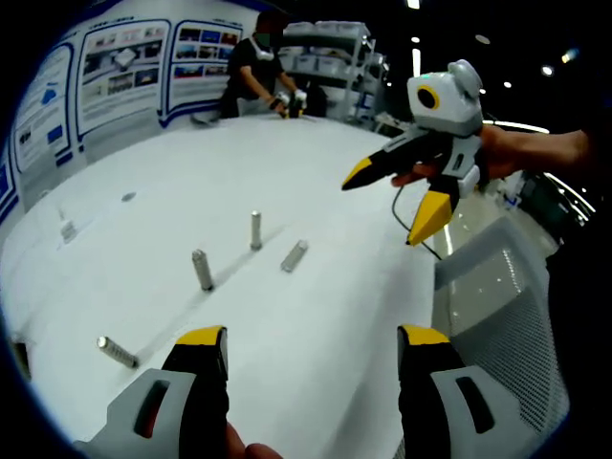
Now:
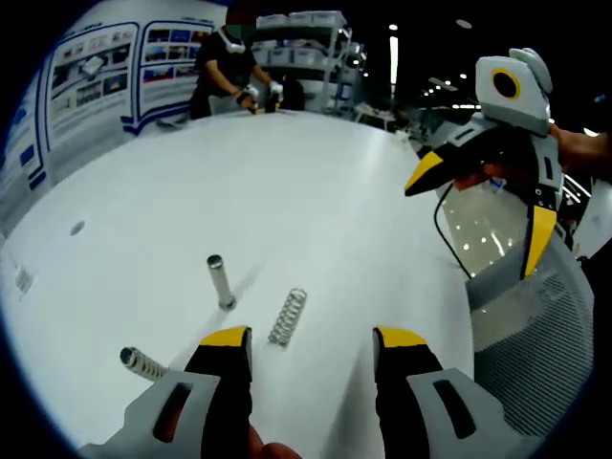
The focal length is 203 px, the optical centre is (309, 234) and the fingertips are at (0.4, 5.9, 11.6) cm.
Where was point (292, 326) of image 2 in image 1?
[295, 262]
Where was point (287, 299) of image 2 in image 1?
[294, 247]
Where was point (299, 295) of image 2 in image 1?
[303, 245]
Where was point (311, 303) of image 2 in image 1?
[311, 252]
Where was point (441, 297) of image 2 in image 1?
[409, 270]
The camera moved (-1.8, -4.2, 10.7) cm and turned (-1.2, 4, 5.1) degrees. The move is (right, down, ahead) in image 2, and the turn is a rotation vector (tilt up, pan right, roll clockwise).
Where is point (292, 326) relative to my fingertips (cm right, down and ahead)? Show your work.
Match in image 1: (295, 262)
Lens distortion: too large to triangulate
Estimated depth ≈ 15.5 cm
Right of the camera ≈ -1.4 cm
Down from the camera ≈ 7.6 cm
From the fingertips = (right, down, depth) − fingertips = (-1.4, 7.6, 15.5) − (0.4, 5.9, 11.6) = (-1.8, 1.7, 3.9) cm
Between the fingers? no
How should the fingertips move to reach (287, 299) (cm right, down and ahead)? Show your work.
Match in image 1: (294, 247)
Lens distortion: small
With the camera's turn undone = (294, 247) rotated by (1.2, -4, -5.1) degrees = (281, 245)
Disparity in y = 245 − 299 = -54 px
Pixels from centre = 245 − 234 = 11 px
Depth = (focal length × move down − pixels from centre × move ahead) ÷ disparity = (203 × (-4.2) − 11 × 10.7) ÷ (-54) = (-852.6 − 117.7) ÷ (-54) = -970.3 ÷ (-54) = 18.0 cm
Right of the camera ≈ -2.0 cm
Down from the camera ≈ 6.0 cm
From the fingertips = (right, down, depth) − fingertips = (-2.0, 6.0, 18.0) − (0.4, 5.9, 11.6) = (-2.4, 0.1, 6.4) cm
Between the fingers? no
